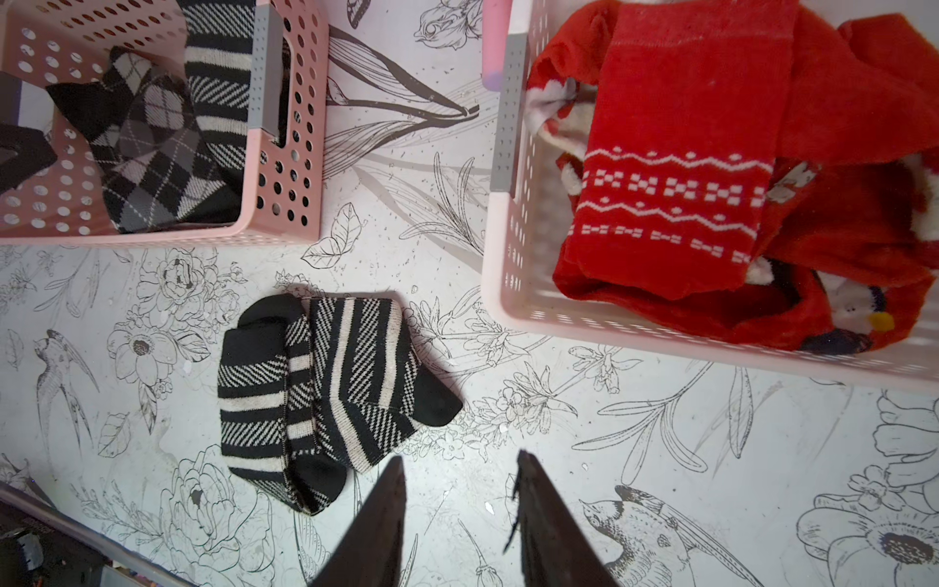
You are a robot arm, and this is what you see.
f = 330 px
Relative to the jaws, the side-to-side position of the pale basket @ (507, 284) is 0.025 m to the right.
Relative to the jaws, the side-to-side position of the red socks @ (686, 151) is 0.105 m to the right.
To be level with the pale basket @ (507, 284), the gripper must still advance 0.101 m.
